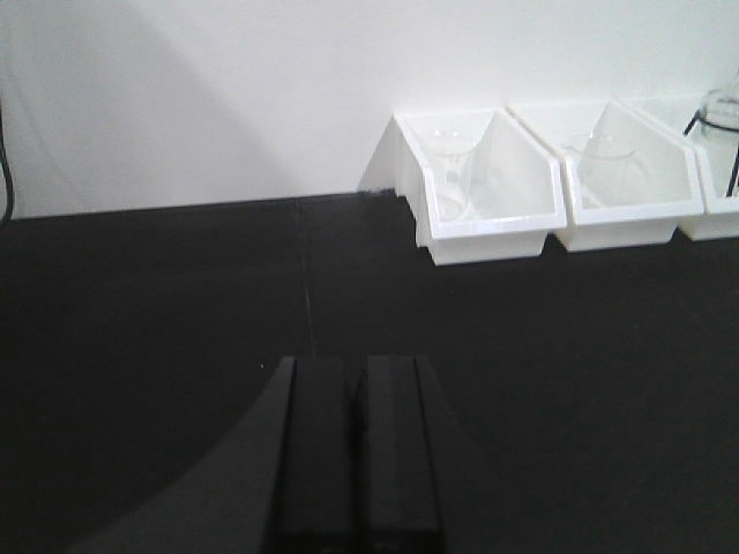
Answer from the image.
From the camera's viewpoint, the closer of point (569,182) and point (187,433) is point (187,433).
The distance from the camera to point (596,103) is 31.6 in.
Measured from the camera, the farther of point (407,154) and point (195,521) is point (407,154).
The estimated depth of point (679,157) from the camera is 26.1 in.
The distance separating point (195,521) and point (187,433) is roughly 17.4 in.
